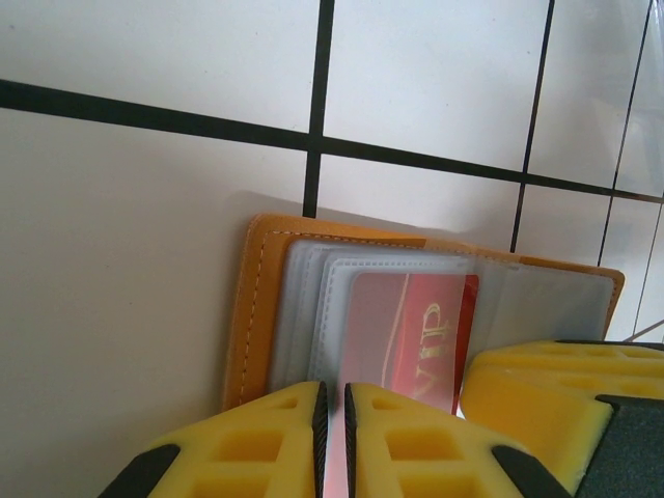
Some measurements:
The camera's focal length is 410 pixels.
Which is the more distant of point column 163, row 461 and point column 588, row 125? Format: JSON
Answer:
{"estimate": "point column 588, row 125"}
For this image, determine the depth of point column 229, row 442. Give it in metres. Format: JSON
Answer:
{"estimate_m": 0.069}
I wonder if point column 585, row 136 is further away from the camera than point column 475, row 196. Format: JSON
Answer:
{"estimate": true}
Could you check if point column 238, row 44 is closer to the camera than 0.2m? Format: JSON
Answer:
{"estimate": true}
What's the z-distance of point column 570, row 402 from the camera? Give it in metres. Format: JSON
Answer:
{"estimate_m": 0.096}
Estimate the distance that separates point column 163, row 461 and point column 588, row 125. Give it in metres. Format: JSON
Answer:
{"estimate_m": 0.208}
